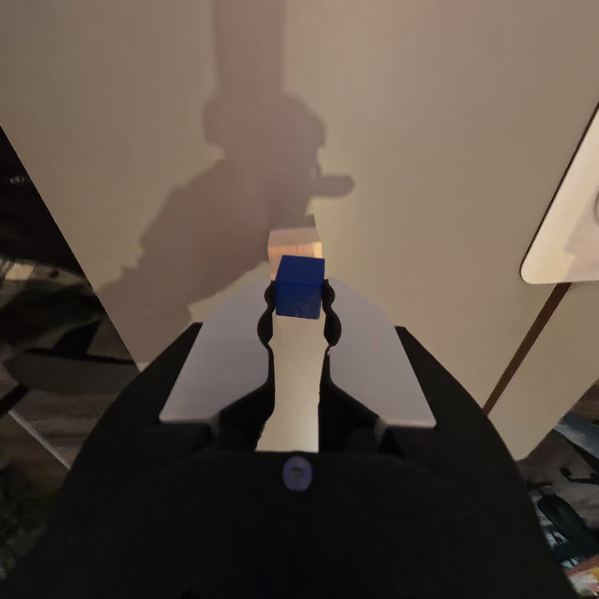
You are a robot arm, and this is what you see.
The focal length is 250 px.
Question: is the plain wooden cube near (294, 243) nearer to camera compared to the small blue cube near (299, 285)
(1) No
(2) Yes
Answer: (1) No

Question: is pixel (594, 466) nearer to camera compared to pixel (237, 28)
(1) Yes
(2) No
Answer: (2) No

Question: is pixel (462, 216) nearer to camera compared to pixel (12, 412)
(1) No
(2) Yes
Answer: (2) Yes

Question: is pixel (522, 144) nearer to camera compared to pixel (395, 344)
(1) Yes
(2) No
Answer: (2) No

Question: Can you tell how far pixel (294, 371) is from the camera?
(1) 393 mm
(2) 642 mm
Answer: (1) 393 mm

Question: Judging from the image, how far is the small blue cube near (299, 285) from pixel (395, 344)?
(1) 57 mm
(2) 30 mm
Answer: (1) 57 mm

